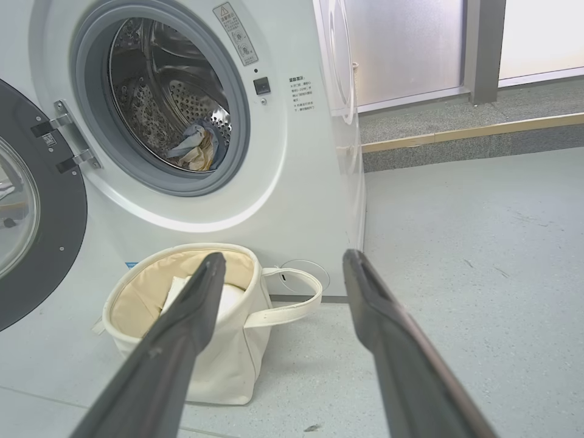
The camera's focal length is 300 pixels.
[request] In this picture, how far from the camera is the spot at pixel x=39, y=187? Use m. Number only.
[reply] 0.516
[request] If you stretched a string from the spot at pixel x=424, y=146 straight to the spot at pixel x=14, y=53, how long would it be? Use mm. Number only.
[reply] 1139
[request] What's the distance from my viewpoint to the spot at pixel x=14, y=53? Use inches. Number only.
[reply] 19.0
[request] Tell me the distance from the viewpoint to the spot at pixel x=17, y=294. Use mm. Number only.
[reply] 509
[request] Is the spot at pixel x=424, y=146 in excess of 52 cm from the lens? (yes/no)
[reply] yes
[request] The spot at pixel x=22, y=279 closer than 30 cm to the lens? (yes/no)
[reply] no
